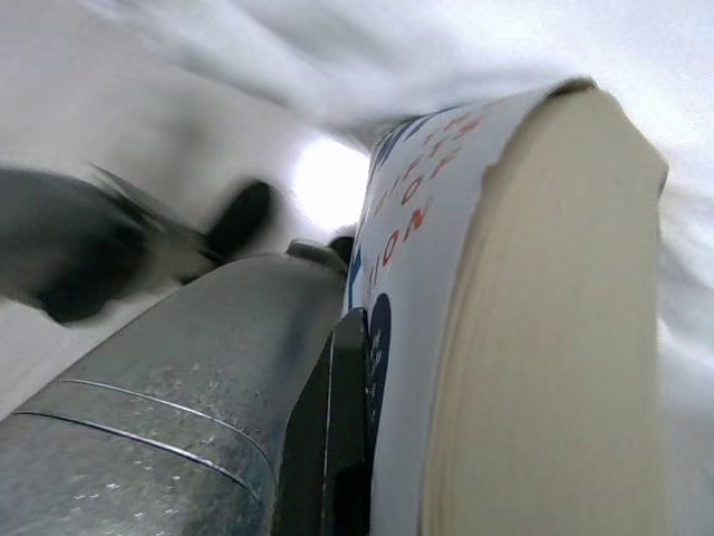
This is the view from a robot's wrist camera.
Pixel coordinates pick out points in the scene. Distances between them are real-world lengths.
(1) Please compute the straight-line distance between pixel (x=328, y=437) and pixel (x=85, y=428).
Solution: A straight line from pixel (x=328, y=437) to pixel (x=85, y=428) would be 0.084 m long.
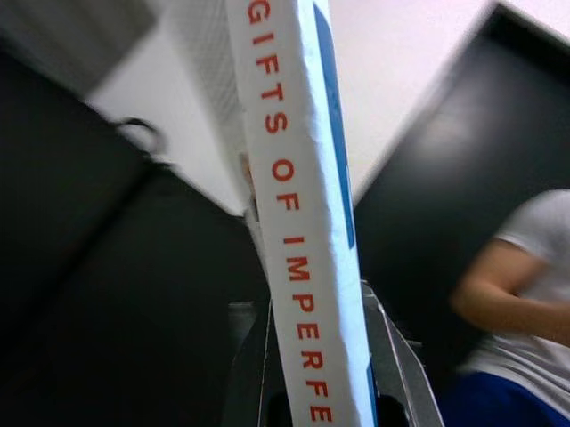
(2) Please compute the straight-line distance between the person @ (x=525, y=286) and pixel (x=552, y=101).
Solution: A straight line from the person @ (x=525, y=286) to pixel (x=552, y=101) would be 0.555 m long.
